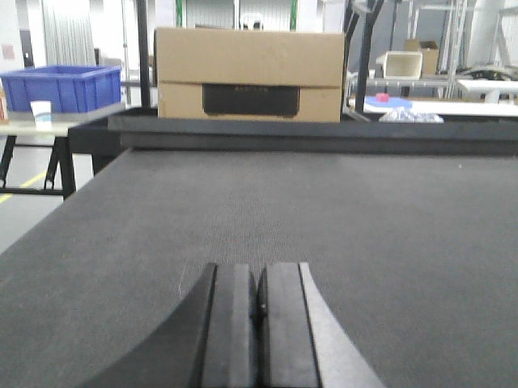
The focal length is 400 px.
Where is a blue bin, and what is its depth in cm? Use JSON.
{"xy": [64, 88], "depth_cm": 145.1}
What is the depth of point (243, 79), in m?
0.957
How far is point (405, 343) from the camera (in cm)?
34.9
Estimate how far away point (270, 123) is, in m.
0.959
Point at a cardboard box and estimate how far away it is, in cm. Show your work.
Location: (248, 75)
Edges: (156, 72), (341, 77)
Size in the image = sqrt((341 - 156)^2 + (77 - 72)^2) = 185 px
Physical size ≈ 45.2 cm
Depth = focal length * physical size / size in the image = 400 * 45.2 / 185 = 97.7 cm
